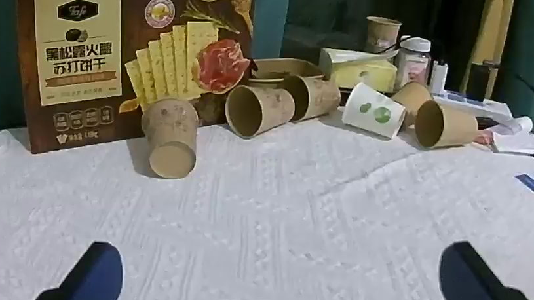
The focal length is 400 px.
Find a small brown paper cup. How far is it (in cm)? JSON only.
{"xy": [438, 124], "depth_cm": 56.8}
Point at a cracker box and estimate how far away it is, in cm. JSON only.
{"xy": [118, 29], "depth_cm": 46.2}
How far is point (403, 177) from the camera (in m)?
0.503
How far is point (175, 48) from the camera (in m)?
0.517
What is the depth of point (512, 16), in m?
1.074
